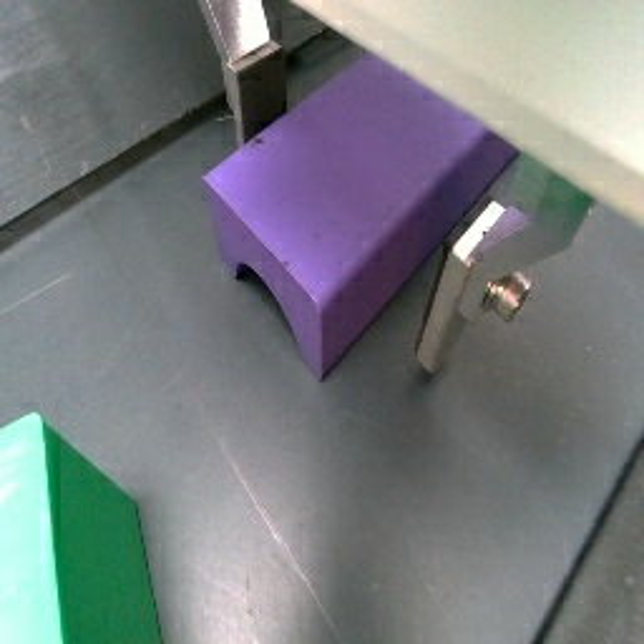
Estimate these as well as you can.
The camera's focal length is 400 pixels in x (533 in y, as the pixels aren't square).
How much more distant from the viewpoint is point (23, 305) than point (189, 471)?
[A] 3 centimetres
[B] 4 centimetres
=> [A] 3 centimetres
Estimate, in the real 3D scene, the distance from point (212, 333) to point (207, 237).
[A] 4 centimetres
[B] 5 centimetres
=> [A] 4 centimetres
Let me know the depth of point (207, 237).
[A] 12 centimetres
[B] 17 centimetres
=> [B] 17 centimetres
From point (217, 227), how far is point (66, 104)?
[A] 4 centimetres
[B] 18 centimetres
[C] 2 centimetres
[D] 8 centimetres
=> [D] 8 centimetres
I want to know how far point (562, 277) is from the camera.
[A] 16 centimetres
[B] 33 centimetres
=> [A] 16 centimetres
